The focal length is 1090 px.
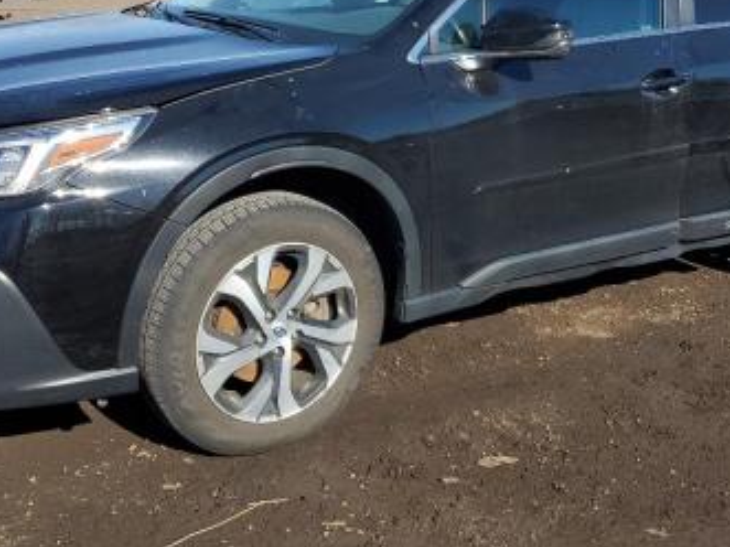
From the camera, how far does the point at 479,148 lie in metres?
3.66

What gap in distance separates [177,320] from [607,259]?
179cm

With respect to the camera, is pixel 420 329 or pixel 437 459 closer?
pixel 437 459

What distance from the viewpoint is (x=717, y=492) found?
11.0 feet

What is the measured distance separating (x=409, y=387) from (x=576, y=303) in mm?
1259

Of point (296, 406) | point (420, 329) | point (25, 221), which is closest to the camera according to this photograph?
point (25, 221)

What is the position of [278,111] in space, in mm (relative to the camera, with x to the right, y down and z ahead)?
(-259, -487, 3258)

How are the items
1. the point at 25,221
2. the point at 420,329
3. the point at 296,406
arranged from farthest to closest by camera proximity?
the point at 420,329
the point at 296,406
the point at 25,221

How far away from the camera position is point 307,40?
11.8 ft

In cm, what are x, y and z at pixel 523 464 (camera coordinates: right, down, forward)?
(50, 60, 351)

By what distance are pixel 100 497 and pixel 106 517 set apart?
0.37 feet

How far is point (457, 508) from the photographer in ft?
10.6

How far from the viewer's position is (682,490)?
11.1ft

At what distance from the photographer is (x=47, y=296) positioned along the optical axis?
9.82ft

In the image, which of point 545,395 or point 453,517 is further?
point 545,395

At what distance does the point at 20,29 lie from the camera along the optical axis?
417cm

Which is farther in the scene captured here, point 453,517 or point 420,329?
point 420,329

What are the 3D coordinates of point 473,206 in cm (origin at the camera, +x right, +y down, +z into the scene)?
(37, -23, 370)

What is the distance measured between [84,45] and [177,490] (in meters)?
1.54

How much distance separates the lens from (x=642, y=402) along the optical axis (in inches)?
156

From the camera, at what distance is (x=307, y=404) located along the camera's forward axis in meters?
3.51

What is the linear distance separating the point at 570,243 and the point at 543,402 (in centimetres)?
58

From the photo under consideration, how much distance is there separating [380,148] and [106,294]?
0.96 meters
